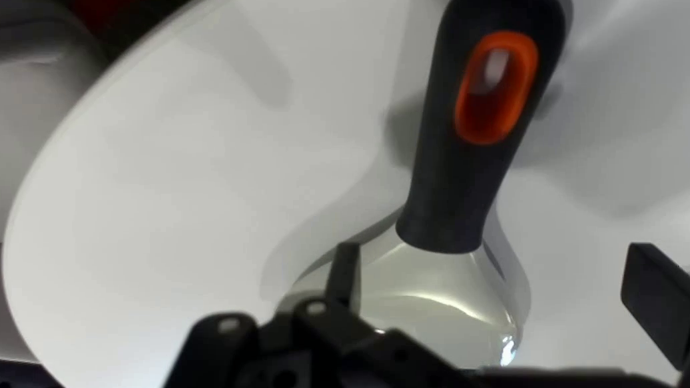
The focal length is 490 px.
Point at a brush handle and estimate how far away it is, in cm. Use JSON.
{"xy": [509, 9], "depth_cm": 15.0}
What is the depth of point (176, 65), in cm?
19.1
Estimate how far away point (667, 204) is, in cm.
22.4
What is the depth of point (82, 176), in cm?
24.2
